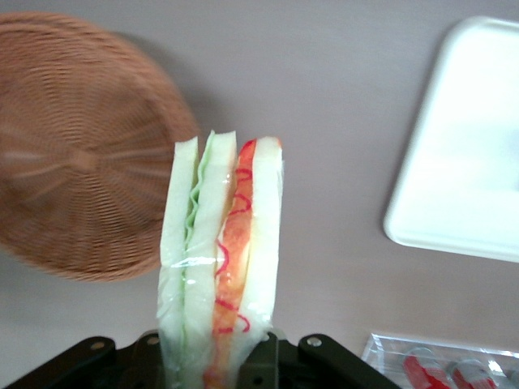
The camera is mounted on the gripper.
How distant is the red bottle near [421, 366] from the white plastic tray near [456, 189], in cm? 27.6
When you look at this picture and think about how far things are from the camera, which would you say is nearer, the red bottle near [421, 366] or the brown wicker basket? brown wicker basket
